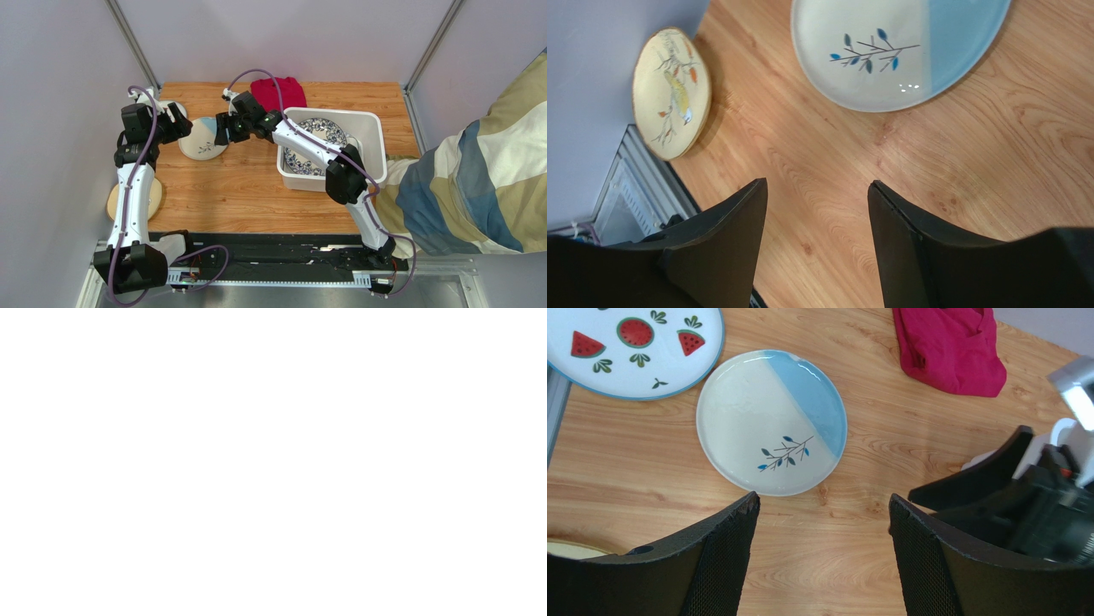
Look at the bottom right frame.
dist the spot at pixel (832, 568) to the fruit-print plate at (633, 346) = 15.4in
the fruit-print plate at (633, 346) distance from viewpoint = 13.5in
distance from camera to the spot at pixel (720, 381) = 14.6in
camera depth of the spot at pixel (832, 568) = 15.6in
